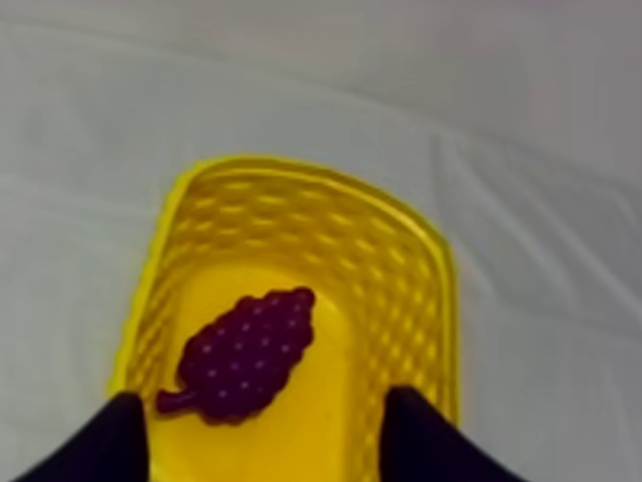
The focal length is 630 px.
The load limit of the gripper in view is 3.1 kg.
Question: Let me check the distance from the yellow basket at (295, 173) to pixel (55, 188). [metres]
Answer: 0.190 meters

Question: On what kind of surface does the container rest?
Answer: It rests on a pale grey or whitish surface that appears to be covered with a wrinkled sheet.

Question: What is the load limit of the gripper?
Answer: The load limit of the gripper is 3.1 kg.

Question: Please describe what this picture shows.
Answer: The picture shows a purple toy resembling a bunch of grapes inside a yellow basket with a woven texture, set on a pale surface, with two dark gripper fingers at the bottom edge.

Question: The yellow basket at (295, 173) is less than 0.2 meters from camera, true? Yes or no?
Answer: no

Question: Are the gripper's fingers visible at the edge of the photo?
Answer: Yes, two dark gripper fingers are visible at the bottom edge.

